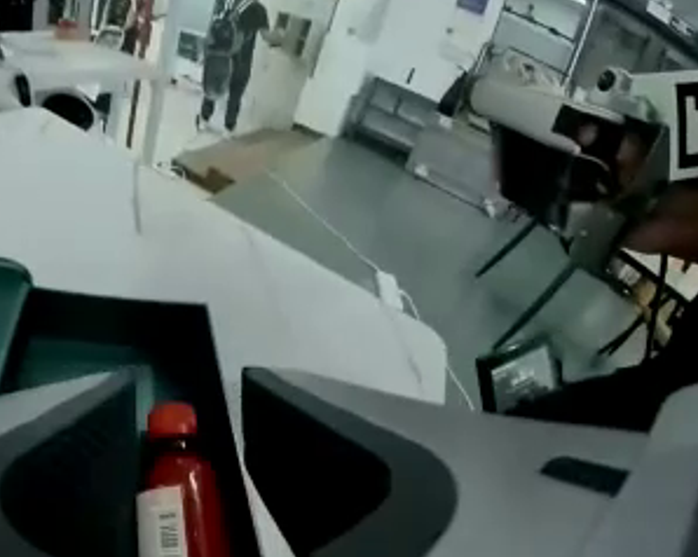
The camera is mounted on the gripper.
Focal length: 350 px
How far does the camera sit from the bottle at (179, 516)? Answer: 15.1 centimetres
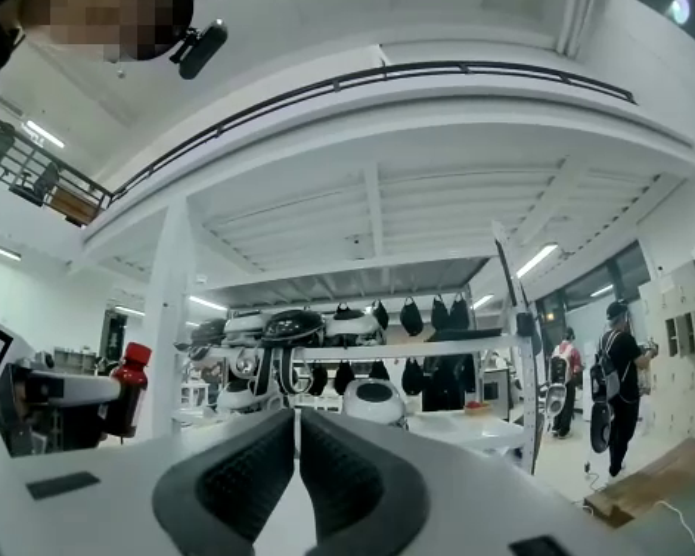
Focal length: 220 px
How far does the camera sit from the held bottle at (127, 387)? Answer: 14.0 centimetres
